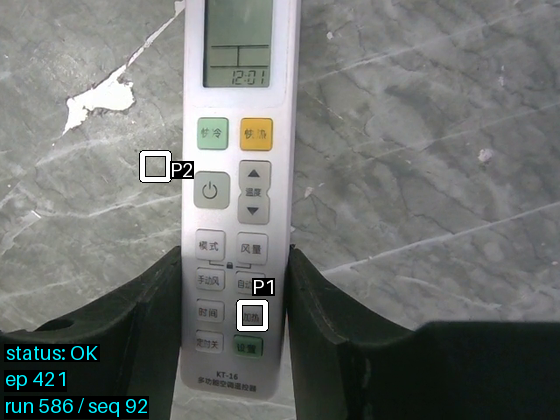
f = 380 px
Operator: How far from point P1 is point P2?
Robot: approx. 2.9 inches
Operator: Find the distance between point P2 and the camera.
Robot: approx. 6.0 inches
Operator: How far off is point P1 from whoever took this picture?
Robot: approx. 4.9 inches
